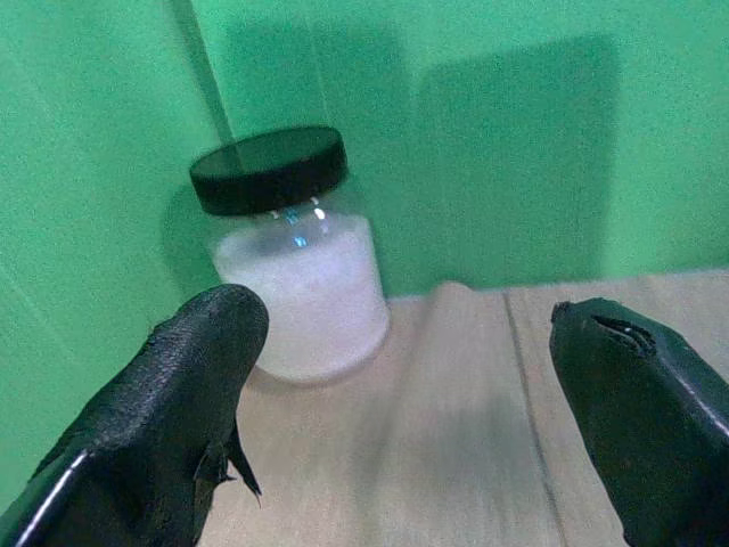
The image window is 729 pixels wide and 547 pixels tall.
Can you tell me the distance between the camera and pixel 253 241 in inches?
11.19

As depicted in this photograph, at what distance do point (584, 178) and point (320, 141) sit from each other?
19.0 cm

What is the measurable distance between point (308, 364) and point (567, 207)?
8.68 inches

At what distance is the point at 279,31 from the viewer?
312mm

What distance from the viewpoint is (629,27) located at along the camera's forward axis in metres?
0.28

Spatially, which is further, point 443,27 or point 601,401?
point 443,27

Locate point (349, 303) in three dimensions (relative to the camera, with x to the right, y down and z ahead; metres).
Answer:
(-0.012, 0.021, 0.313)

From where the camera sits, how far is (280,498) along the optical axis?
26.1cm

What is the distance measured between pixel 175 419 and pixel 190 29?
33.5 centimetres

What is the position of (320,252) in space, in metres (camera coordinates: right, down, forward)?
(-0.029, -0.012, 0.293)

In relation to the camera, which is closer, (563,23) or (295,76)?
(563,23)

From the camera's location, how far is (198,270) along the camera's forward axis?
32.9cm

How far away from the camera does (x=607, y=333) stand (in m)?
0.08

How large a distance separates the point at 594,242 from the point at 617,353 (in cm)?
30.9

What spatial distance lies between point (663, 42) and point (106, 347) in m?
0.37

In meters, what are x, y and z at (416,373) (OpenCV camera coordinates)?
(0.035, 0.070, 0.323)

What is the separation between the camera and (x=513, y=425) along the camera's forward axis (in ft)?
0.90

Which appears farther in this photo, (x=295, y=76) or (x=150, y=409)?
(x=295, y=76)

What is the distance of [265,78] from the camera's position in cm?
33.0

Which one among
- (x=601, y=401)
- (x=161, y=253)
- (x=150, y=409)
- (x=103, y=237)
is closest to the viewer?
(x=150, y=409)

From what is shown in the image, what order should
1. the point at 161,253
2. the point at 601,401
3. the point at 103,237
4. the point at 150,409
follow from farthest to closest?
the point at 161,253, the point at 103,237, the point at 601,401, the point at 150,409

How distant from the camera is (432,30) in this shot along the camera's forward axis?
0.29 meters

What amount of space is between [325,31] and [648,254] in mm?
288
